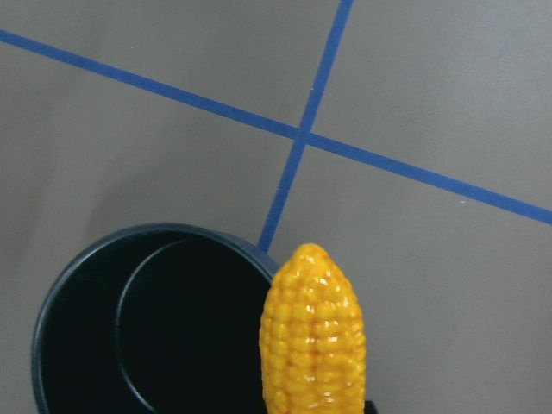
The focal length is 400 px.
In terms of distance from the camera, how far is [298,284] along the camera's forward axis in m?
0.172

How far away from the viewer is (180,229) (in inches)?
9.44

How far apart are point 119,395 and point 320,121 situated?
264 millimetres

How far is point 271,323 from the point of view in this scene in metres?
0.176

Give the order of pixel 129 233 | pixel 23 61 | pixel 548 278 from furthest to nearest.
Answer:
pixel 23 61, pixel 548 278, pixel 129 233

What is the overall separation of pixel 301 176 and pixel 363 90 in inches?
3.34

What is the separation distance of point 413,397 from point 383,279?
0.093 metres

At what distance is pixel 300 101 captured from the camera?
1.063ft

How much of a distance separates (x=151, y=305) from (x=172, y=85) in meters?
0.184

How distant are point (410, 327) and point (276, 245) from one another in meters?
0.122

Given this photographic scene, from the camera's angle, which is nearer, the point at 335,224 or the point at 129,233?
the point at 129,233

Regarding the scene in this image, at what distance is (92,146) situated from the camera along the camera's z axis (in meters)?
0.343

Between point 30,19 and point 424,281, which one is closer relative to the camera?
point 424,281

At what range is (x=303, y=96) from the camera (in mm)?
324

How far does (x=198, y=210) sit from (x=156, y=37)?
15.4 centimetres

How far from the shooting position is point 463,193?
0.307 metres

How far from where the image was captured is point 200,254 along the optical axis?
1.042 ft

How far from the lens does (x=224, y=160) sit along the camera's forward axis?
1.080 feet

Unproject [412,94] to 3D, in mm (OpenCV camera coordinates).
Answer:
(108, -88, 314)

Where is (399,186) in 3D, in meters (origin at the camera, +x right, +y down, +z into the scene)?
(0.097, -0.015, 0.312)

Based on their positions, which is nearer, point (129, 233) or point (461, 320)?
point (129, 233)

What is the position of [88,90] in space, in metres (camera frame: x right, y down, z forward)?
(-0.163, -0.100, 0.345)

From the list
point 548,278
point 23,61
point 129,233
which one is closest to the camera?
point 129,233
